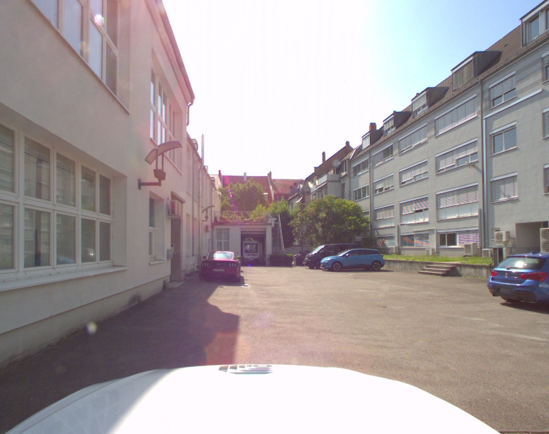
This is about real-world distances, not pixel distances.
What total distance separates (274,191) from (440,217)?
5111cm

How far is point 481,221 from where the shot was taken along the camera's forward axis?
24008 millimetres

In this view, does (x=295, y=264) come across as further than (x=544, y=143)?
Yes

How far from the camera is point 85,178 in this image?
22.3 feet

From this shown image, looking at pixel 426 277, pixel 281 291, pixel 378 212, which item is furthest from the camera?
pixel 378 212

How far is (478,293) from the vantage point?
37.7 ft

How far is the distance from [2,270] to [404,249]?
3280 centimetres

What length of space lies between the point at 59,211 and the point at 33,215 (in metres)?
0.39

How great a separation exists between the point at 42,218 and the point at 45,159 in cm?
99

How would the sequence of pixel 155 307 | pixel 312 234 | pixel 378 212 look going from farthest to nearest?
pixel 312 234
pixel 378 212
pixel 155 307

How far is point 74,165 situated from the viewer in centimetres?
627

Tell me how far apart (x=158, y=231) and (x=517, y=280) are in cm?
1032

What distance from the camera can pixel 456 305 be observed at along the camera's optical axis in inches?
358

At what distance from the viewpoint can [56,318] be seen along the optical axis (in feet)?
14.9

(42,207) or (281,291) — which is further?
(281,291)

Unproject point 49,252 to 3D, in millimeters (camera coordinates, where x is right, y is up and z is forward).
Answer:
(-3952, -607, 5314)

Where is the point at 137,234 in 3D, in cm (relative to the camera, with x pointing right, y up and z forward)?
(-362, -45, 823)

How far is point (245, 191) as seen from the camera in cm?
6193

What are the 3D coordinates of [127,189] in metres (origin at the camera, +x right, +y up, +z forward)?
(-3.55, 0.65, 7.56)

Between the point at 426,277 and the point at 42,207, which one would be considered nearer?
the point at 42,207

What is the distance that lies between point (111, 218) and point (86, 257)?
107 centimetres

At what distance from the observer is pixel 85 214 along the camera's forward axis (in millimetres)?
6097

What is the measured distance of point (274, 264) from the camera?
95.9ft
